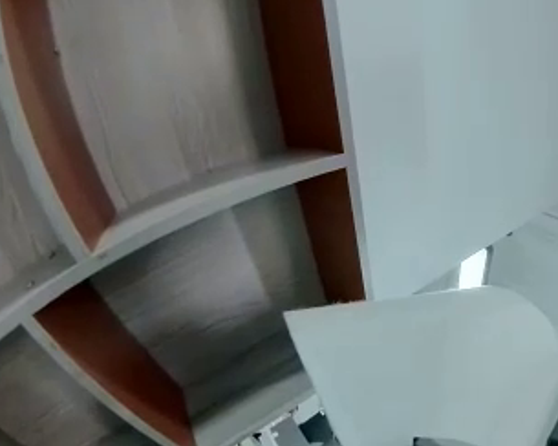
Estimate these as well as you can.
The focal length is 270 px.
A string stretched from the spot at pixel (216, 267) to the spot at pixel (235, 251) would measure 0.030m.
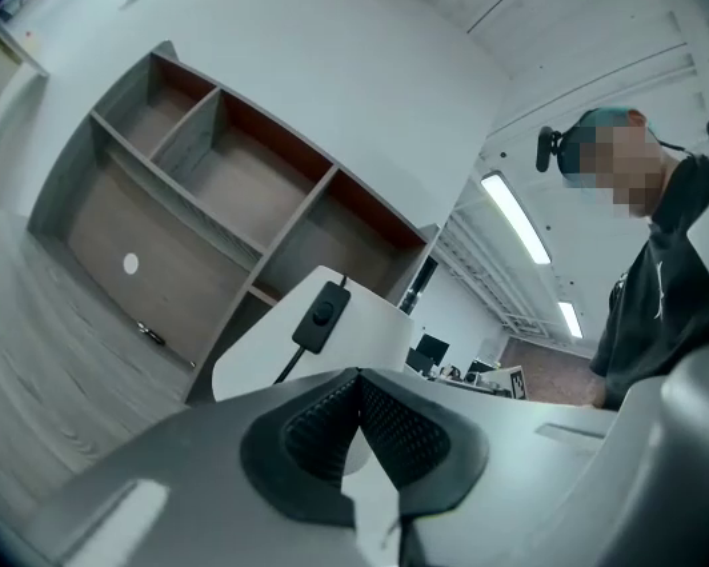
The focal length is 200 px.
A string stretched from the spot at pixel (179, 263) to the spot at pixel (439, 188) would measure 0.741m.
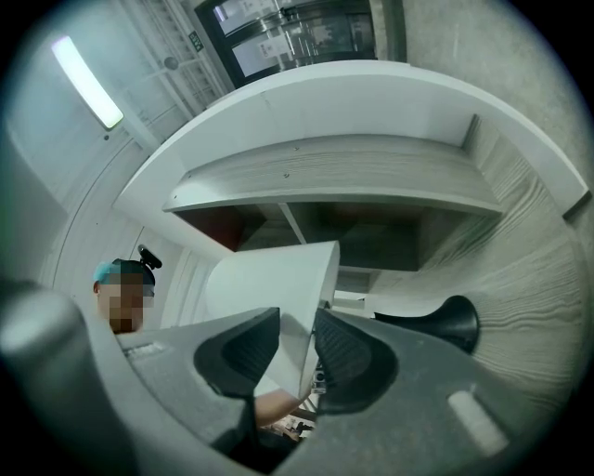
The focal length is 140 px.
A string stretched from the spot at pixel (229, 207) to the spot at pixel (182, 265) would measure 1.797m.
